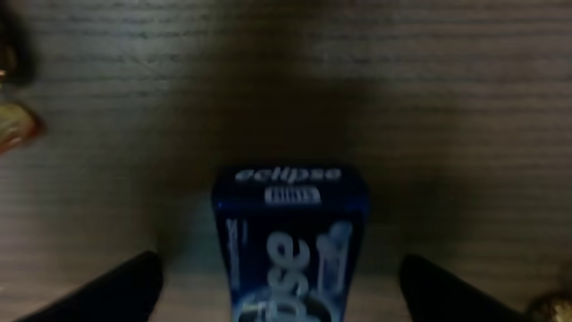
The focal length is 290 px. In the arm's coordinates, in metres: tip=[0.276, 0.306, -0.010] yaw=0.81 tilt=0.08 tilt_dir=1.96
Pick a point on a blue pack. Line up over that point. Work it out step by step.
Blue pack: pixel (290, 241)
Going straight down, the gripper lands at: (285, 253)
Offset right in the picture: about 0.001 m
Offset up in the picture: about 0.024 m
Picture right, in the arm's axes = (cos(yaw), sin(yaw)) = (cos(0.81), sin(0.81)) = (0.689, 0.724)
Picture up, in the arm's axes = (-sin(yaw), cos(yaw)) = (-0.724, 0.689)
Move = offset right * picture right + offset up * picture up = 0.001 * (0.689, 0.724) + 0.024 * (-0.724, 0.689) = (-0.017, 0.017) m
New position = tip + move = (0.276, 0.306) + (-0.017, 0.017) = (0.259, 0.323) m
Distance to move = sqrt((-0.017)^2 + 0.017^2) = 0.024 m
Lined up before the move (within 0.02 m)? 0.024 >= 0.02, so no
